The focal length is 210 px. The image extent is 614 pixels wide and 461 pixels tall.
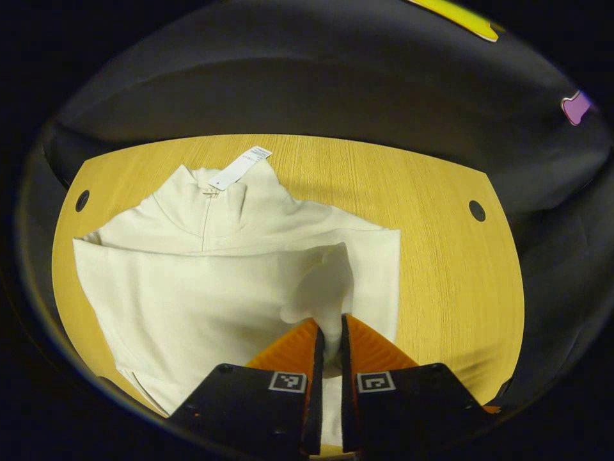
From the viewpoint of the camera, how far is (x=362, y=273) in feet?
0.779

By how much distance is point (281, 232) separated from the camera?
9.92 inches

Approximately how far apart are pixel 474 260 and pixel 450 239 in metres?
0.068

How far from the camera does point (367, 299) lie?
8.87 inches

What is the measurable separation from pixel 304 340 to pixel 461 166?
1.639 ft

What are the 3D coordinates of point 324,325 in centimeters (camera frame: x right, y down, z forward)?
(1.0, 7.2, 12.3)

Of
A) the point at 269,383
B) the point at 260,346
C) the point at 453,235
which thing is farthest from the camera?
the point at 453,235

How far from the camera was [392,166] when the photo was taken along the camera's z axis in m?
0.324

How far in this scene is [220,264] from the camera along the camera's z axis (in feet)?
0.742

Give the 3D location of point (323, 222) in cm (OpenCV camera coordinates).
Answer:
(2.1, -1.2, 26.2)

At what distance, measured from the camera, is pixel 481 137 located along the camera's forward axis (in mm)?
237

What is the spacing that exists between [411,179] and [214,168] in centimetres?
33.6

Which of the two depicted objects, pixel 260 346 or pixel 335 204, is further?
pixel 335 204

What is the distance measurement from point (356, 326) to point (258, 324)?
12.7 cm

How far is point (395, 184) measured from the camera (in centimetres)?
30.8

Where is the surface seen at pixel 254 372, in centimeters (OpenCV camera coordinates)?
(-2.5, 6.8, 6.5)

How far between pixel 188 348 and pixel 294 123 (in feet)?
1.291

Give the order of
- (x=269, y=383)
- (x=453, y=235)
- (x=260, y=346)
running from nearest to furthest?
(x=269, y=383), (x=260, y=346), (x=453, y=235)

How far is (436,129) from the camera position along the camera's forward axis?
25.5 cm

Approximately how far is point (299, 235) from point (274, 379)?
0.657 feet

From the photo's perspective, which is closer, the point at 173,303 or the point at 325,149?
the point at 173,303

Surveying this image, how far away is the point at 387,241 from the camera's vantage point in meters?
0.259

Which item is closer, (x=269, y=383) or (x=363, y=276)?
(x=269, y=383)
